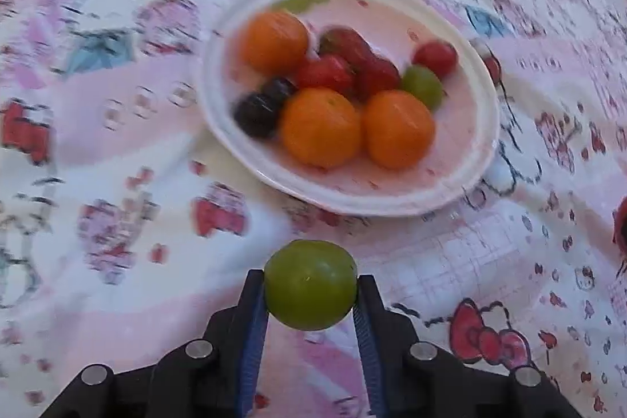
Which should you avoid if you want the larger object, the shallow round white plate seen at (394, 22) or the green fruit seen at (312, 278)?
The green fruit
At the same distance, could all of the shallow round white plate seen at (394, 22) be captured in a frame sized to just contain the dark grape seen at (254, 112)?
No
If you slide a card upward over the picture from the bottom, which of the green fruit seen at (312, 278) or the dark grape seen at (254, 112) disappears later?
The dark grape
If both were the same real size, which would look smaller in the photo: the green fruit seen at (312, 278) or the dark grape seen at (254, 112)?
The dark grape
